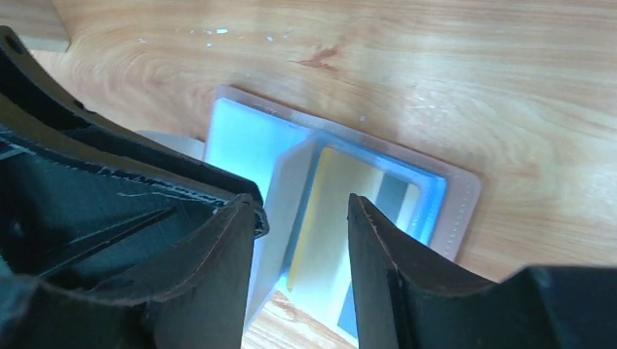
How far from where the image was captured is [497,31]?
169mm

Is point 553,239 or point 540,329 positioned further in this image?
point 553,239

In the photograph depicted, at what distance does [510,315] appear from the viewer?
0.130ft

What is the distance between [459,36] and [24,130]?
16.5cm

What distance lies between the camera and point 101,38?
0.320m

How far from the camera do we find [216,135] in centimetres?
24.9

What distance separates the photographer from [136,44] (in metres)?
0.297

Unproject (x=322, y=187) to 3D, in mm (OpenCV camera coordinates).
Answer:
(7, 7, 223)

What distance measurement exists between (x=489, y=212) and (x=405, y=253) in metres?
0.104

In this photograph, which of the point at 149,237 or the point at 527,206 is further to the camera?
the point at 527,206

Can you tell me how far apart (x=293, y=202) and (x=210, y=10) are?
13.1cm

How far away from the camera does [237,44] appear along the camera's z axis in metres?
0.245

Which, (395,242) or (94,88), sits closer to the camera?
(395,242)

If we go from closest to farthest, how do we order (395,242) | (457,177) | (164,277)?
(164,277)
(395,242)
(457,177)

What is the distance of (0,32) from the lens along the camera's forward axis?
147 mm

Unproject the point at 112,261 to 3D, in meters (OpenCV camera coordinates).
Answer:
(-0.067, 0.030, 0.143)

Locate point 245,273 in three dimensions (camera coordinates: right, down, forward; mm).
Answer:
(-20, 30, 129)

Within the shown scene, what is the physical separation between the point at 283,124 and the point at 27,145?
0.130m

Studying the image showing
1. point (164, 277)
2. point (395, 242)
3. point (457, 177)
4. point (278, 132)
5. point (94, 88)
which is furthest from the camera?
point (94, 88)

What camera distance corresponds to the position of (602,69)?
0.498ft

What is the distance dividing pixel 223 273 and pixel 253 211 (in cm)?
5.4

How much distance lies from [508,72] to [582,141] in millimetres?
38

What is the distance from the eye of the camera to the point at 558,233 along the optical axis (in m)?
0.167
